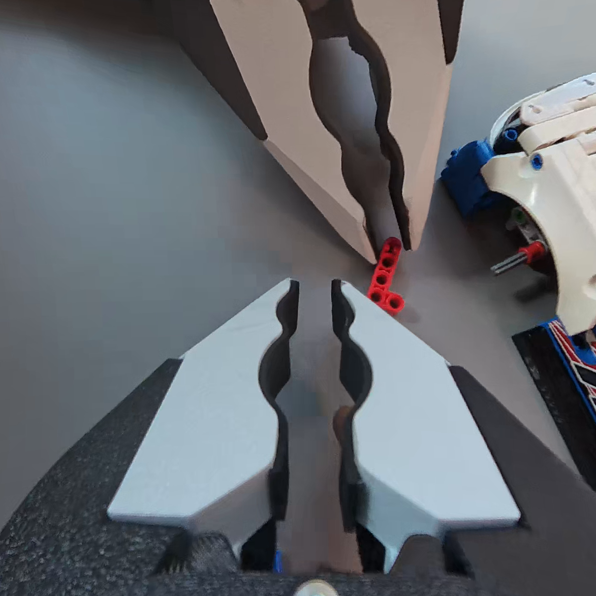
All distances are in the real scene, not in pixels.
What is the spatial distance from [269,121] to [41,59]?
137 mm

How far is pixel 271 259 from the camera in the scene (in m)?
0.177

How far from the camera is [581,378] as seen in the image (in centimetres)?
15.2

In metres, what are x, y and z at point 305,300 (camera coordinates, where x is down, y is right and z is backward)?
(0.002, 0.004, -0.172)

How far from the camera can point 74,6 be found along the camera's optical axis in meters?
0.214

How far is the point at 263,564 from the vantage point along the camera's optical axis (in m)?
0.141

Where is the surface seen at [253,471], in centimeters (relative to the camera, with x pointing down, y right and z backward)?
(3.0, -0.7, -6.9)

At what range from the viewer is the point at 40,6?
0.701 ft

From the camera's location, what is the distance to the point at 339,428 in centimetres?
15.5

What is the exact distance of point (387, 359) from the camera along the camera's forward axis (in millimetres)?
94

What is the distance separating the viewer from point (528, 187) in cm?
14.3

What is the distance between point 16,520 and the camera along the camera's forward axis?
64 mm

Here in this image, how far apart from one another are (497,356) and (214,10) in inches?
6.25

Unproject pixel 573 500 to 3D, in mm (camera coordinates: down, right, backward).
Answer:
(33, 45, -62)
